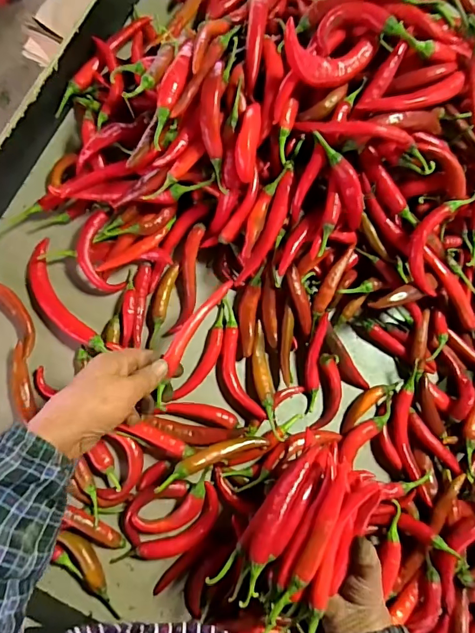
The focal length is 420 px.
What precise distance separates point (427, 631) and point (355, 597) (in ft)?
0.339

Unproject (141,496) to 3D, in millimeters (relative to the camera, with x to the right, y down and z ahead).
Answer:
(-101, 189, 439)

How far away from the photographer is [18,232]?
489 millimetres

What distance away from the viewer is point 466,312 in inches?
18.22

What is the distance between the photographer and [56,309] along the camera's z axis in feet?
1.503

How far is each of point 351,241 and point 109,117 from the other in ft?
0.991

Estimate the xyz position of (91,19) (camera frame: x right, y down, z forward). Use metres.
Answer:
(-0.164, -0.334, 0.471)

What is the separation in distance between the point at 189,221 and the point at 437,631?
0.498 m

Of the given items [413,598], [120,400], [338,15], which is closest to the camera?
[120,400]

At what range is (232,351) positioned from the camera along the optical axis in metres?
0.468

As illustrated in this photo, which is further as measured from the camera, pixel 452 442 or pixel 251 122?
pixel 452 442

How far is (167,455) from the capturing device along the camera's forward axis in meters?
0.448

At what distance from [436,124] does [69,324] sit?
42.8 centimetres

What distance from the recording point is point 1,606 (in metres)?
0.275

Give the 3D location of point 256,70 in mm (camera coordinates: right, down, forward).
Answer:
(19, -241, 412)

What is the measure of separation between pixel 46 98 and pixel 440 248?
0.463 meters

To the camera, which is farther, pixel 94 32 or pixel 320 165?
pixel 94 32

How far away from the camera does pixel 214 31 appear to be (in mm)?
416

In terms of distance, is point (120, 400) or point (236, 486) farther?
point (236, 486)

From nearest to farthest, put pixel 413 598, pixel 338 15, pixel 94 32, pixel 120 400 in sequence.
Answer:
pixel 120 400, pixel 338 15, pixel 413 598, pixel 94 32

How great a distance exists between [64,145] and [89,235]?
0.445ft

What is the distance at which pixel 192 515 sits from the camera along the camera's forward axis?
0.432 meters

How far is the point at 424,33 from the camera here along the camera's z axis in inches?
15.50
